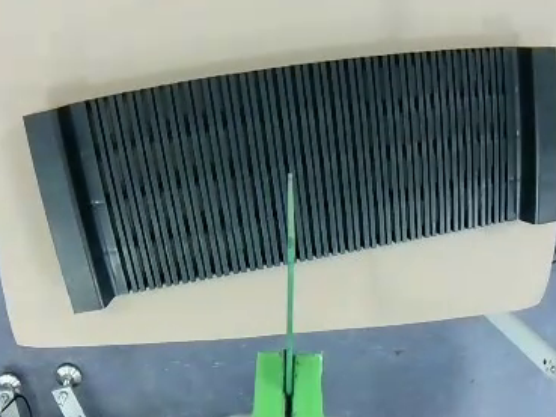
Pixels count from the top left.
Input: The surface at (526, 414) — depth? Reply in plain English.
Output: Roughly 1894 mm.
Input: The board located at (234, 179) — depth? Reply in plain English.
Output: Roughly 479 mm.
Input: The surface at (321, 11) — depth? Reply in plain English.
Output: Roughly 466 mm.
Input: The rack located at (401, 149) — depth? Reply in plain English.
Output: Roughly 492 mm.
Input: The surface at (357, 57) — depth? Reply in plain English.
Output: Roughly 462 mm.
